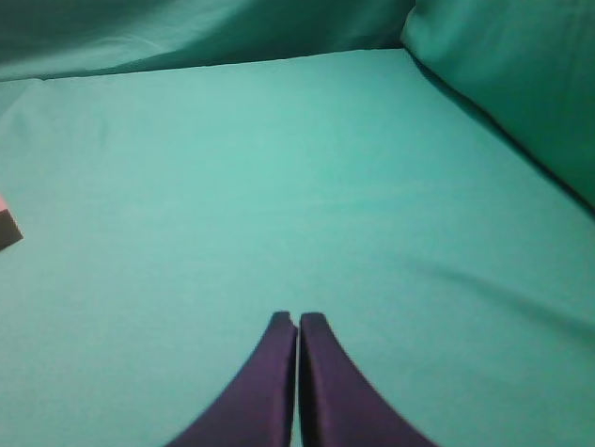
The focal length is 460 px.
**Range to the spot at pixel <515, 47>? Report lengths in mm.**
389

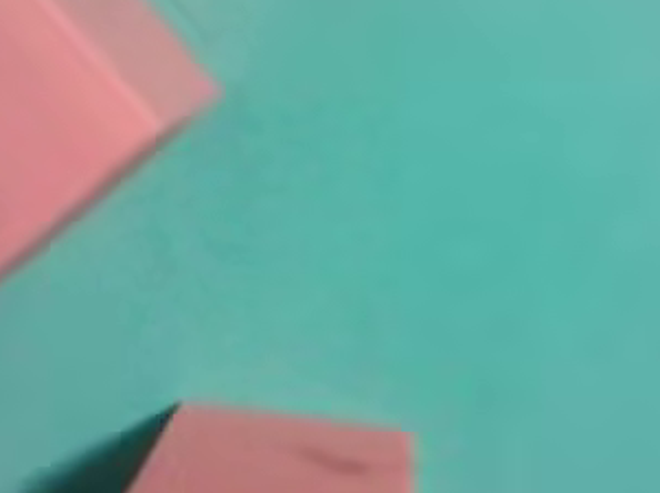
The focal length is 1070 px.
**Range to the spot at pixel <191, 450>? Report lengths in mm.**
121

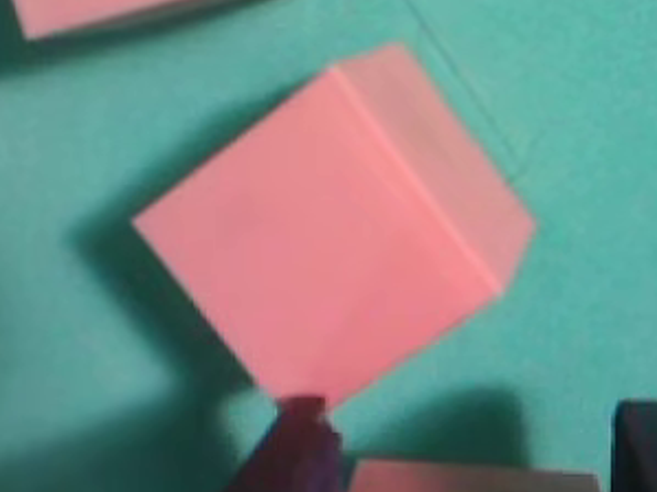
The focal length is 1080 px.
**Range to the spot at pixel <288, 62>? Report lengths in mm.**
141

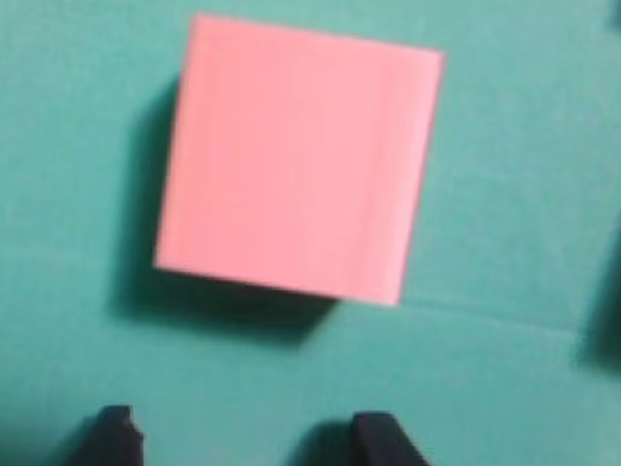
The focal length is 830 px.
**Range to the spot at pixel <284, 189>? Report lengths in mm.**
100

